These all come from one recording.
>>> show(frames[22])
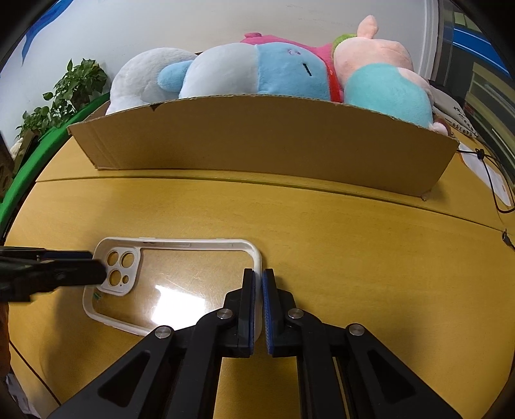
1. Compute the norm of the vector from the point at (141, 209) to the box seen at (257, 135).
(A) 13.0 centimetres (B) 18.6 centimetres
A
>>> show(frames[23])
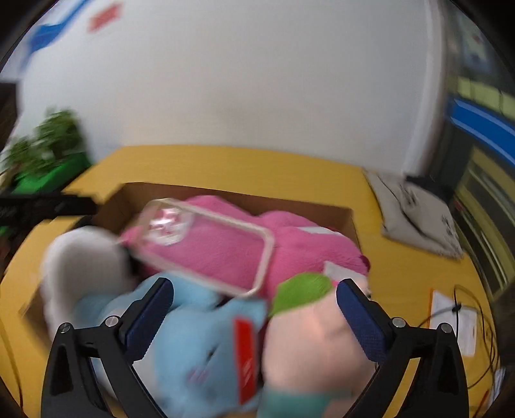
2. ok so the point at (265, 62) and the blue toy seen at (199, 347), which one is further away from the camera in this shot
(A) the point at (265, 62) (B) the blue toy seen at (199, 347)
A
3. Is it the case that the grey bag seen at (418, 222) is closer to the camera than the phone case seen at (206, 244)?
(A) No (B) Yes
A
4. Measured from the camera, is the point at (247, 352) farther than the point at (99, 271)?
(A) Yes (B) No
B
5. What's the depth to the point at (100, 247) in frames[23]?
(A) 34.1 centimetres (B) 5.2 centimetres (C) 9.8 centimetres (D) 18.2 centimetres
D
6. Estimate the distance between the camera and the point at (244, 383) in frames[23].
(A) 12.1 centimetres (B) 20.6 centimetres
A
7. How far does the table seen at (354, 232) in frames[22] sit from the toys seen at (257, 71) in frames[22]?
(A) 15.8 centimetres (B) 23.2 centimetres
A
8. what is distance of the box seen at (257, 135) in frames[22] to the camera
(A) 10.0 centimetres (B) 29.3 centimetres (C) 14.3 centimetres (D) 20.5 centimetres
C
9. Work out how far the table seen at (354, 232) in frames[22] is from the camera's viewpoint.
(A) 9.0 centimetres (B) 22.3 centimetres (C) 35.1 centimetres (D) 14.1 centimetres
D
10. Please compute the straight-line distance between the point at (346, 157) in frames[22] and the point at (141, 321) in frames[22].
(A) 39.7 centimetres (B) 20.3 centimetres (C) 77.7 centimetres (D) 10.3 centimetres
B
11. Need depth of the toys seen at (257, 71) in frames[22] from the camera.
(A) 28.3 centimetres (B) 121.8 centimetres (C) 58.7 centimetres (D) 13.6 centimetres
D
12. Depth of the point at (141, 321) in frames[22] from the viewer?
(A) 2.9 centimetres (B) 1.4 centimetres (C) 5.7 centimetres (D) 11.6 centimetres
D
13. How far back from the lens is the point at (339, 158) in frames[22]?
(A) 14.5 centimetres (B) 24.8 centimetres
A
